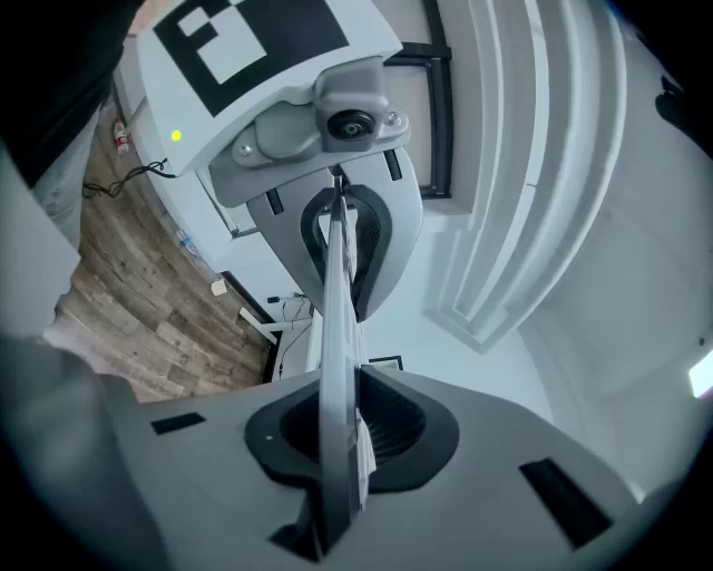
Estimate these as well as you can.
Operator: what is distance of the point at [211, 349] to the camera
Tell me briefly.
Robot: From where the picture was taken, the point at [211, 349] is about 918 mm away.
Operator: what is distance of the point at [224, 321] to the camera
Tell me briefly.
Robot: From where the picture was taken, the point at [224, 321] is about 1090 mm away.
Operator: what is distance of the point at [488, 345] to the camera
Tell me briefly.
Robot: From where the picture was taken, the point at [488, 345] is about 1231 mm away.
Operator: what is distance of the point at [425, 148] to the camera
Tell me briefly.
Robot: From where the picture was taken, the point at [425, 148] is about 856 mm away.
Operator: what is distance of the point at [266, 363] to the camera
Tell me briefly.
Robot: From where the picture was taken, the point at [266, 363] is about 1465 mm away.
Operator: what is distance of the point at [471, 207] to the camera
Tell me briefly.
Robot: From where the picture was taken, the point at [471, 207] is about 830 mm away.
